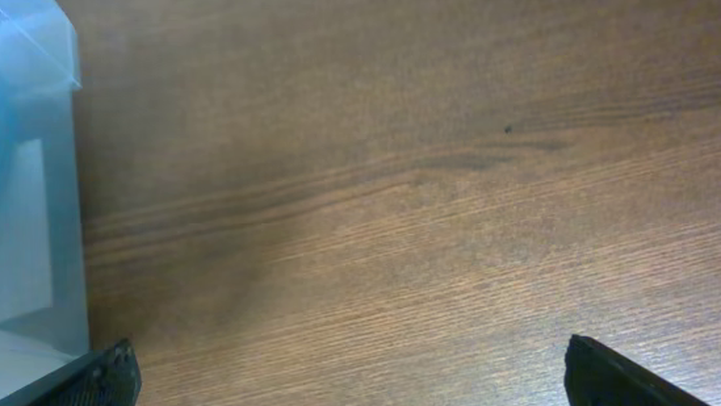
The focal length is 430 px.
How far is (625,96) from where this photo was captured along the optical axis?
0.294 metres

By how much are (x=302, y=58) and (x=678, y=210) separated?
0.266 metres

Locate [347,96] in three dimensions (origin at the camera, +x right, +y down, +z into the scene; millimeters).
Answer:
(-10, -75, 301)

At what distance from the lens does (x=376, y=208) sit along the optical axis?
273 mm

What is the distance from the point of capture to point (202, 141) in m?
0.293

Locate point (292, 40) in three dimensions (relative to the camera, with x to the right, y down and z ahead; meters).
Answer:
(-0.052, -0.123, 0.320)

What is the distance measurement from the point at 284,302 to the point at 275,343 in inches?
0.94

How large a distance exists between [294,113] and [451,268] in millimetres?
149

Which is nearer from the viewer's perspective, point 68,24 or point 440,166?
point 440,166

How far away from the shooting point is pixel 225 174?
0.285m

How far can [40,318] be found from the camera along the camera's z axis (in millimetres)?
253

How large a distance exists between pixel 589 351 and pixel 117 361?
0.316 feet

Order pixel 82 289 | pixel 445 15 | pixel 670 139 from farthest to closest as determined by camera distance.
pixel 445 15 → pixel 670 139 → pixel 82 289

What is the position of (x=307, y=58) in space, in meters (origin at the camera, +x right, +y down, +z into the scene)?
(-0.039, -0.106, 0.313)

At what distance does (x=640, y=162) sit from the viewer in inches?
10.95

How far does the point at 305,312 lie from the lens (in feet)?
0.829

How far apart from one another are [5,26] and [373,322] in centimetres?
28.0

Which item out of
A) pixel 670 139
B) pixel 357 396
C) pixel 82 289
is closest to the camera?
pixel 357 396

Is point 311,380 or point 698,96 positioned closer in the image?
point 311,380

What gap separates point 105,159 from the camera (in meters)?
0.291

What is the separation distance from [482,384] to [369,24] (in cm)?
25.7

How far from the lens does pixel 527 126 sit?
0.289 m
